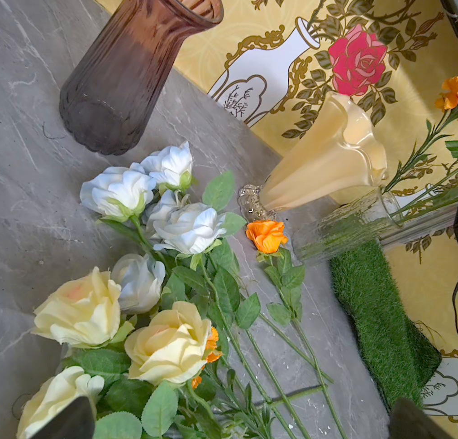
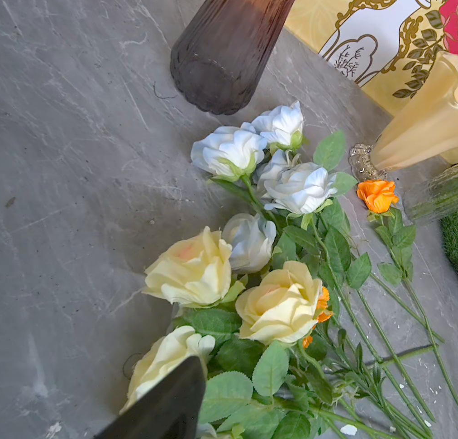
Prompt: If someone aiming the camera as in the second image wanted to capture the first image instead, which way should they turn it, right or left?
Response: right

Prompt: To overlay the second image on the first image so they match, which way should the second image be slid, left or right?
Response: left

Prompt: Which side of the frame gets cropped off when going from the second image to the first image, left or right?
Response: left

